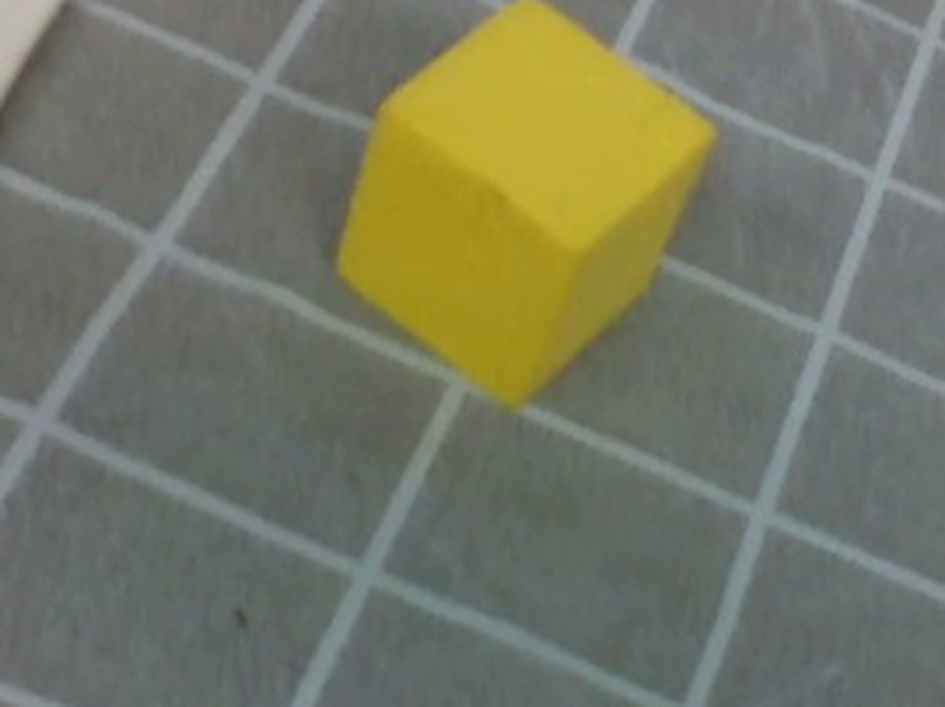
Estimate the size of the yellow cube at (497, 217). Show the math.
Physical size ≈ 5.0 cm
Edges: (410, 335), (619, 55)
Size in pixels = √((619 − 410)² + (335 − 55)²) = 349 px
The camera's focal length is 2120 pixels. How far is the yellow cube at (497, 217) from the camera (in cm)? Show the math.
Depth = focal length × physical size ÷ size in pixels = 2120 × 5.0 ÷ 349 = 30.4 cm
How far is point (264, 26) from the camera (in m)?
0.339
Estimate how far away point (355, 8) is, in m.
0.347
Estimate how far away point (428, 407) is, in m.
0.307
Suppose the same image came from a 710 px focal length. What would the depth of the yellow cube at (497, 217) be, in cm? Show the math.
Depth = focal length × physical size ÷ size in pixels = 710 × 5.0 ÷ 349 = 10.2 cm
